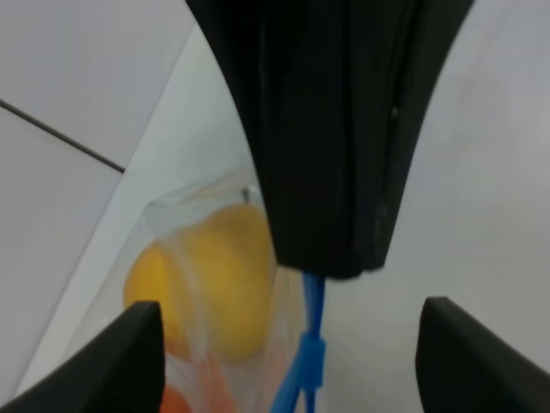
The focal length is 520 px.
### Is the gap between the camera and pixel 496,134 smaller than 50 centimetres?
Yes

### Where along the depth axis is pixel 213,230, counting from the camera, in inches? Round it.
11 inches or so.

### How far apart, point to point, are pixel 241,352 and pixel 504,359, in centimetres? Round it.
Around 20 centimetres.

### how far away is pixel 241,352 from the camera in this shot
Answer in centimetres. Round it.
I'd estimate 27 centimetres.

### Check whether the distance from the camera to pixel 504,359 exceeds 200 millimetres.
No

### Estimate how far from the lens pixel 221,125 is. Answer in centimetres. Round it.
Close to 43 centimetres.

